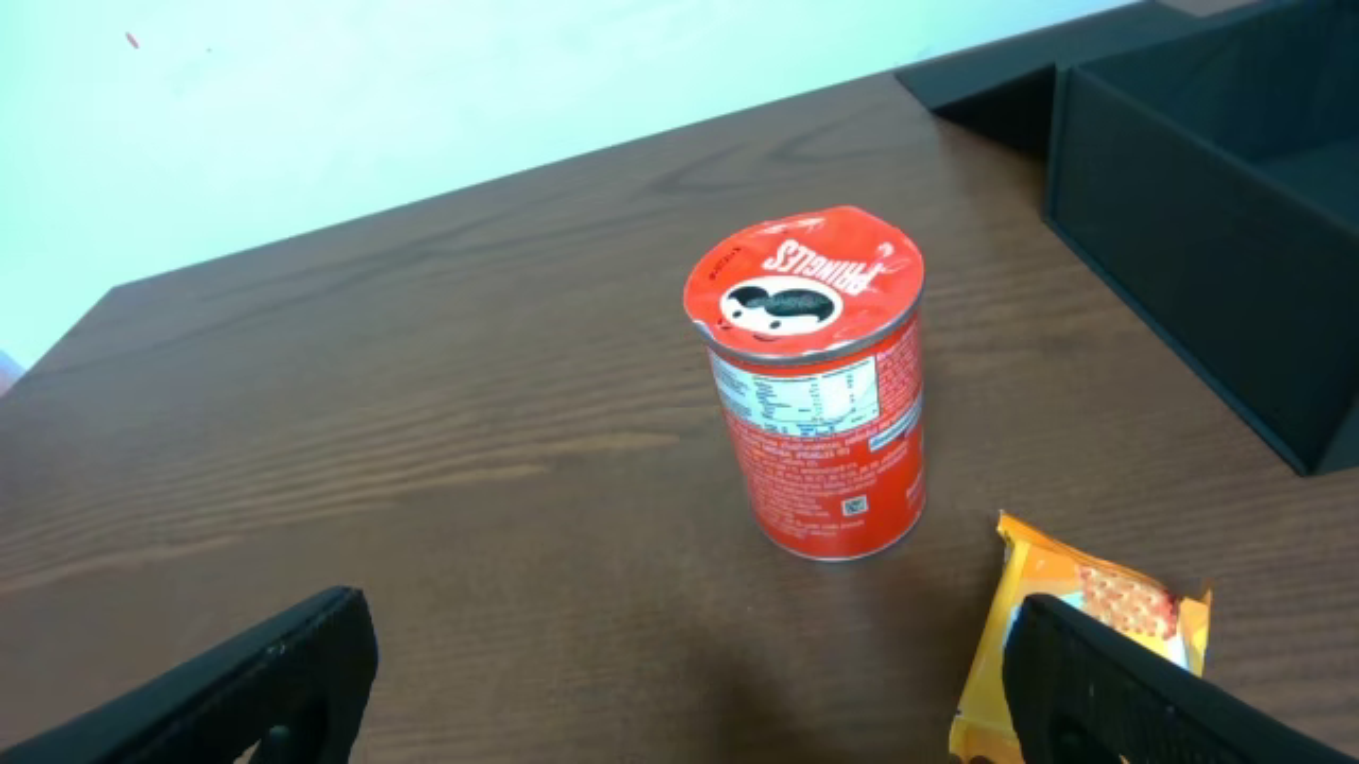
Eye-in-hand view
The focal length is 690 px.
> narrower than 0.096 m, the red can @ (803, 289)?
yes
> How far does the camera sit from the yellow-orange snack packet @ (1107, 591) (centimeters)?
18.9 cm
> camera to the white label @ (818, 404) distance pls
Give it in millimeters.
193 mm
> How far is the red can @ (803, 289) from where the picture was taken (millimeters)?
203 mm
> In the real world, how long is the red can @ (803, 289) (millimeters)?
117 mm
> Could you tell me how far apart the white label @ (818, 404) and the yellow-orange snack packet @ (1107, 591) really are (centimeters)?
9.5 cm
